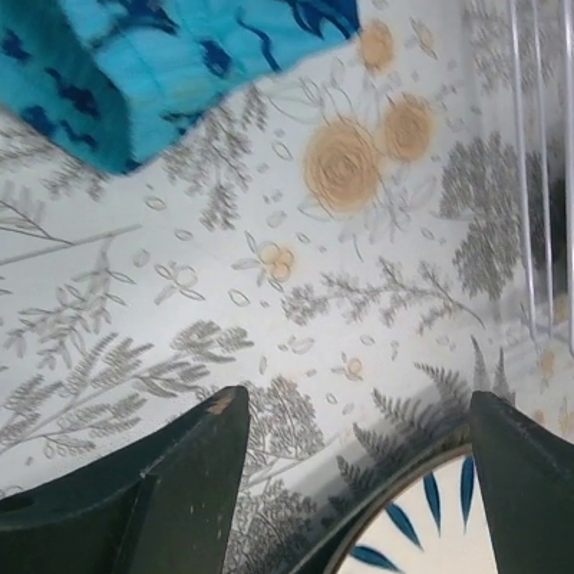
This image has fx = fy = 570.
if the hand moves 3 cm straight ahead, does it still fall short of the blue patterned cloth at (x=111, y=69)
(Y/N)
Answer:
Y.
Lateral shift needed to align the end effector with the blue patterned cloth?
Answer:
6.7 cm to the left.
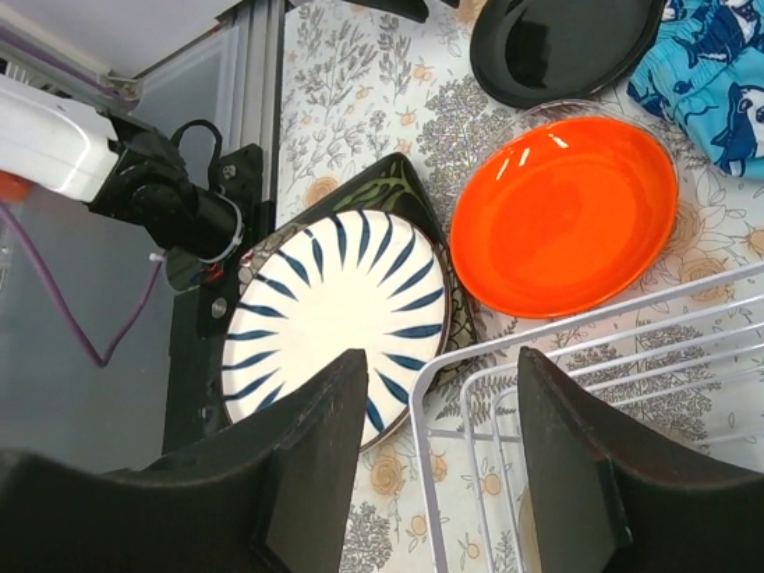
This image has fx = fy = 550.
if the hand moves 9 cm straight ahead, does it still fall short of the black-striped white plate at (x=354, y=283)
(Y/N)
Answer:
Y.
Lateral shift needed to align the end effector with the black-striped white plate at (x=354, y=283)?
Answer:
7.1 cm to the left.
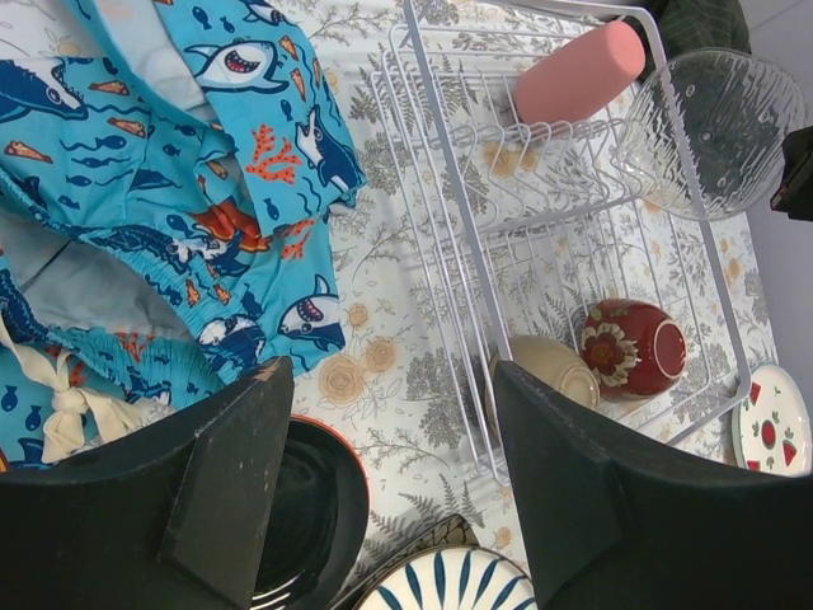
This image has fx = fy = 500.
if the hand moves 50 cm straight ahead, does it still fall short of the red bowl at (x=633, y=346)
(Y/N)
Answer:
N.
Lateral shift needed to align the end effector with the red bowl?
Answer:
23.1 cm to the right.
